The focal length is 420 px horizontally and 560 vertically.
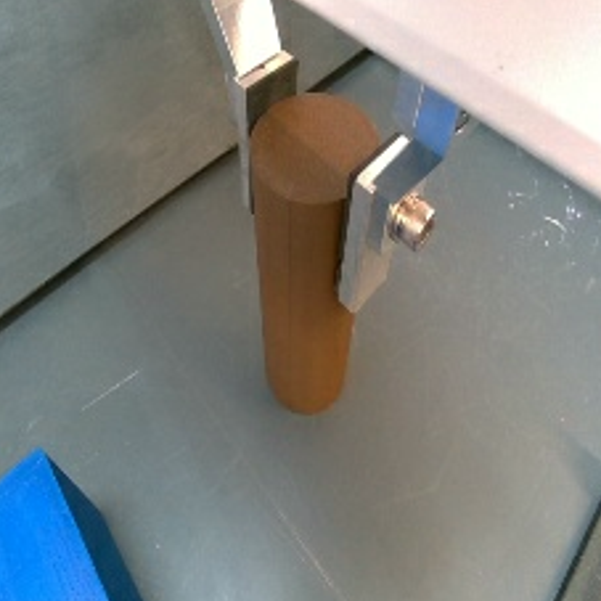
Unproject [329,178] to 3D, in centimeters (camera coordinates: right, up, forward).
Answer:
(0.9, 2.8, 12.7)

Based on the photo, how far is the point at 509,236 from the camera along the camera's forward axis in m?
0.251

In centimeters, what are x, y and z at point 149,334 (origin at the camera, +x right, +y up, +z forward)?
(-8.1, -1.4, 21.8)

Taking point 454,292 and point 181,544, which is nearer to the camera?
point 181,544

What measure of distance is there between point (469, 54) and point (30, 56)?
0.241 m

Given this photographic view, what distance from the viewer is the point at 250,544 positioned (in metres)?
0.167

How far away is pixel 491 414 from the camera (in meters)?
0.195

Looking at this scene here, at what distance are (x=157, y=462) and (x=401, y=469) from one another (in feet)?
0.359

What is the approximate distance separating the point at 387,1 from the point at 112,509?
0.175m

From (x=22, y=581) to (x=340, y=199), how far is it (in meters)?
0.126

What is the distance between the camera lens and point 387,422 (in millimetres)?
194

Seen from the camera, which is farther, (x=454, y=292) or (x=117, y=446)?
(x=454, y=292)

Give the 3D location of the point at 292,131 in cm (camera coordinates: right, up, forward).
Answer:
(-0.3, 4.2, 13.7)

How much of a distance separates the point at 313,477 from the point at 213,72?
0.205 m

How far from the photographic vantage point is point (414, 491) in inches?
7.01

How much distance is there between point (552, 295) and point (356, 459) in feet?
0.434

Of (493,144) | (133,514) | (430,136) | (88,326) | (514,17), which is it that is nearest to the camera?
(514,17)

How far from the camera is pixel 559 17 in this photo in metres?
0.064

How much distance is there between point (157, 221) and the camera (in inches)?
10.21

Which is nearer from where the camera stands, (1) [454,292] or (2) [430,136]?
(2) [430,136]

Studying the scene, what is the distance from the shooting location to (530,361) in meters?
0.209

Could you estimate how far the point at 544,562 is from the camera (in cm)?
16.4

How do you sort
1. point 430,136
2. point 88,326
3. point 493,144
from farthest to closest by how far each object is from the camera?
point 493,144, point 88,326, point 430,136
